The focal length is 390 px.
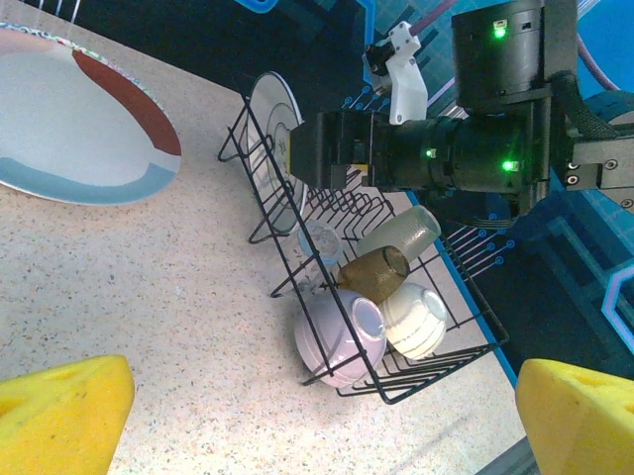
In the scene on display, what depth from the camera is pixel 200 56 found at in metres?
0.640

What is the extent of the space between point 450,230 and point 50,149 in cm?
82.8

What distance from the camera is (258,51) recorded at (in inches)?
26.33

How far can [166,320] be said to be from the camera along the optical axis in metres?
0.373

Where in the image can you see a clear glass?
(319, 242)

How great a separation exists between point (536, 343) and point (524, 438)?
199mm

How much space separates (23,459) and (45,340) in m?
0.291

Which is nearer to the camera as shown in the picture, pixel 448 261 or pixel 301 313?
pixel 301 313

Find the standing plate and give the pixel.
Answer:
[269,129]

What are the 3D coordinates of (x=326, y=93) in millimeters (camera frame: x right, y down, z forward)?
(20, -298, 798)

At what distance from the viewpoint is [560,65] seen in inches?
9.11

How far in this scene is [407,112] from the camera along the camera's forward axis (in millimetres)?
323

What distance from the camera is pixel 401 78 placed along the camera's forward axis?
318mm

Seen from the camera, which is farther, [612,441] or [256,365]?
[256,365]

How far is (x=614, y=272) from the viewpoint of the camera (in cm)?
70.6

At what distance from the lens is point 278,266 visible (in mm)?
519

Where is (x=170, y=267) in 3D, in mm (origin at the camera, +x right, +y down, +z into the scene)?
(-156, 33, 411)

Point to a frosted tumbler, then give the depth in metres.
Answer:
[401,233], 0.571 metres

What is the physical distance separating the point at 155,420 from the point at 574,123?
374 mm

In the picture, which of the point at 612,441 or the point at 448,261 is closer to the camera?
the point at 612,441
